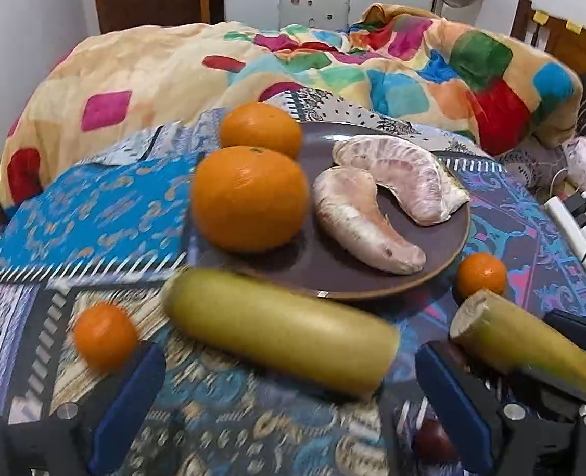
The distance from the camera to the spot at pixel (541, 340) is 11.5 centimeters.
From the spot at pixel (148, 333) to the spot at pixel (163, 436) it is 6.0 centimeters.
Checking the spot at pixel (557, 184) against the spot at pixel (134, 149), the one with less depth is the spot at pixel (134, 149).
